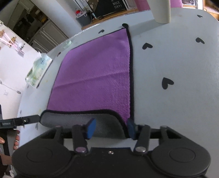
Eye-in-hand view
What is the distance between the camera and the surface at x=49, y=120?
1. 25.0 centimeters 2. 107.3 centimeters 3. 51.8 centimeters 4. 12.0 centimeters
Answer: 1
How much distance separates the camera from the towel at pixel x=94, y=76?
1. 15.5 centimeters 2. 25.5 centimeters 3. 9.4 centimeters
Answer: 2
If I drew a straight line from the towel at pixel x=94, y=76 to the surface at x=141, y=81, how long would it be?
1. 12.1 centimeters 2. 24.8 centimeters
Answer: 1
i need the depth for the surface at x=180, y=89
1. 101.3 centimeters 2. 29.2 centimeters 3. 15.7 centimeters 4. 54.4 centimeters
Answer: 3
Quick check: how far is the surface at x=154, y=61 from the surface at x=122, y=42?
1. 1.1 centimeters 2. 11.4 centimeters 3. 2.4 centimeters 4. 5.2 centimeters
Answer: 2
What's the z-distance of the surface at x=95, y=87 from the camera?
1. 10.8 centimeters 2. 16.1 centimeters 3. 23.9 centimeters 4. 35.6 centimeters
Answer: 3
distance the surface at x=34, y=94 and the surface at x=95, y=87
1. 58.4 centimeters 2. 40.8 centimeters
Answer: 2
